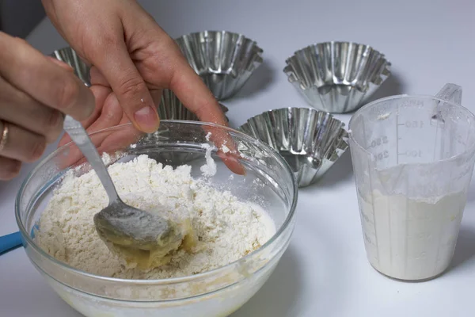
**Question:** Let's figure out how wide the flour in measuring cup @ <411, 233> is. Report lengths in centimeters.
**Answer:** 6.6 centimeters

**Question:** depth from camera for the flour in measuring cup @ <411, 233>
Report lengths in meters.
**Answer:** 0.640 meters

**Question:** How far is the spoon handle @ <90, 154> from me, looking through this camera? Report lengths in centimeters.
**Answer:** 62.0 centimeters

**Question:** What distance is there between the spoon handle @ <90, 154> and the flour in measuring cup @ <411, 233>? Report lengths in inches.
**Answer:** 8.9 inches

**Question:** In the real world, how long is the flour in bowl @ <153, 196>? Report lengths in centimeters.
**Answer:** 16.8 centimeters

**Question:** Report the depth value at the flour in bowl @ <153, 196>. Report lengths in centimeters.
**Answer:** 68.4 centimeters

